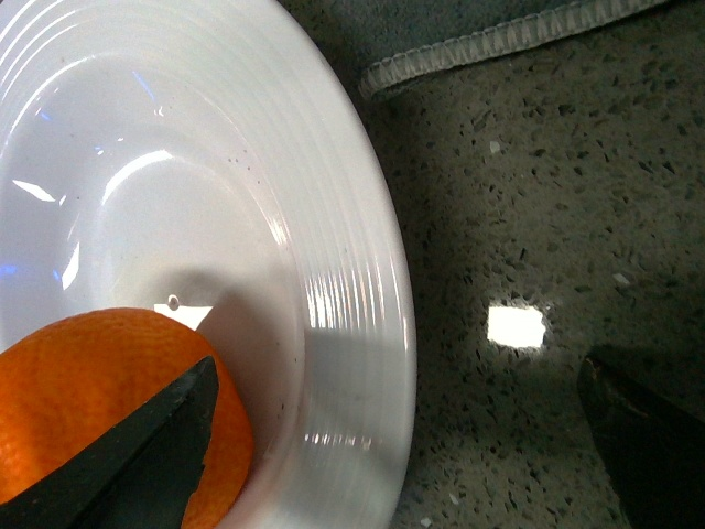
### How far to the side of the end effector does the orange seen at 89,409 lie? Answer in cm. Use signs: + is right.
-6.9

